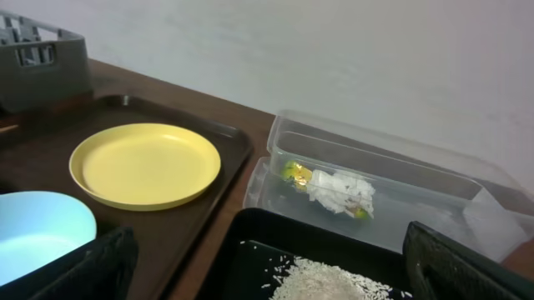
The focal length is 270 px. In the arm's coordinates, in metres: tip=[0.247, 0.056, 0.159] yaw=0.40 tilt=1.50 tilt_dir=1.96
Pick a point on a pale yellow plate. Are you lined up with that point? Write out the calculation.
Pale yellow plate: at (145, 166)
Spot straight below the gripper: below the image
Offset right in the image ≈ -0.140 m
Offset up in the image ≈ 0.248 m
Image right, in the arm's axes = (cos(yaw), sin(yaw)) = (cos(0.40), sin(0.40)) = (0.921, 0.389)
Image up, in the arm's axes = (-sin(yaw), cos(yaw)) = (-0.389, 0.921)
Move = offset right × image right + offset up × image up = -0.140 × (0.921, 0.389) + 0.248 × (-0.389, 0.921) = (-0.225, 0.174) m
Goal = tip + move = (0.247, 0.056) + (-0.225, 0.174) = (0.022, 0.230) m
Distance to move = √((-0.225)² + 0.174²) = 0.284 m
Lined up (within 0.02 m)? 0.284 ≥ 0.02, so no
